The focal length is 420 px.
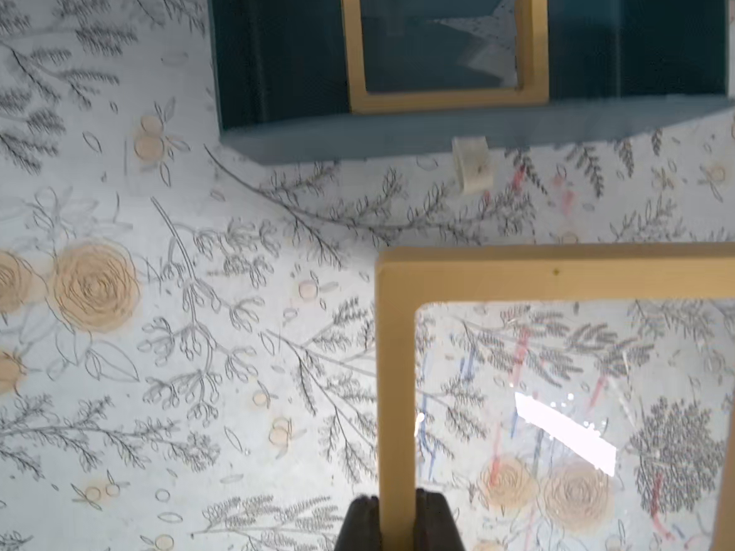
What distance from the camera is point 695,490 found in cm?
22.4

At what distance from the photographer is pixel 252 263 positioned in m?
0.204

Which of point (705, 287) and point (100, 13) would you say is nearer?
point (705, 287)

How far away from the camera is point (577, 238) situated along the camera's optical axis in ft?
0.689

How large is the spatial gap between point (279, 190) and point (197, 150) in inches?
1.60

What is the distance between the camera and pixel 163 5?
0.633 ft

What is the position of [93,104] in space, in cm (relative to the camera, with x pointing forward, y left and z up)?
(19.5, 12.2, 7.2)

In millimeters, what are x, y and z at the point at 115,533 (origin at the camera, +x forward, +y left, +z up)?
(211, 122, -117)

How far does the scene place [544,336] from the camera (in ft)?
0.697

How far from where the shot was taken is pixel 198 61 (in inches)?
7.69

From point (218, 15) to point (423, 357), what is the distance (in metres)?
0.159

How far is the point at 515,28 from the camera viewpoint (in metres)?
0.198

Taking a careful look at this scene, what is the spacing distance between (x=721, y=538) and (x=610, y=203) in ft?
0.489

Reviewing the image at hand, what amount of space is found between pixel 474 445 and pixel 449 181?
127 millimetres

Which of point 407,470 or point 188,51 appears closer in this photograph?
point 407,470

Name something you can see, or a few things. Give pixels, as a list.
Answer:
- open drawer (498, 122)

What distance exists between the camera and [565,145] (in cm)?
20.5
